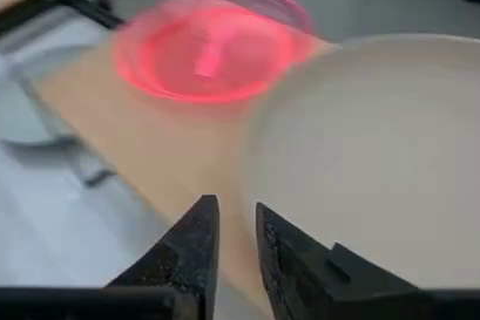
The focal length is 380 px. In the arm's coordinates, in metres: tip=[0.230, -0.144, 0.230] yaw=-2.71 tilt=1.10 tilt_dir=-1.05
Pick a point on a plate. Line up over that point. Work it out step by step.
Plate: at (407, 155)
Where the gripper would land: (249, 319)
Error right in the image ≈ 0.101 m
Error up in the image ≈ 0.088 m
Image right, in the arm's axes = (cos(yaw), sin(yaw)) = (cos(-2.71), sin(-2.71)) = (-0.908, -0.418)
Image up, in the arm's axes = (-sin(yaw), cos(yaw)) = (0.418, -0.908)
Move = error right × image right + error up × image up = 0.101 × (-0.908, -0.418) + 0.088 × (0.418, -0.908) = (-0.055, -0.122) m
New position = tip + move = (0.230, -0.144) + (-0.055, -0.122) = (0.175, -0.266) m
Distance to move = √((-0.055)² + (-0.122)²) = 0.134 m
Lined up already (within 0.02 m)? 0.134 ≥ 0.02, so no
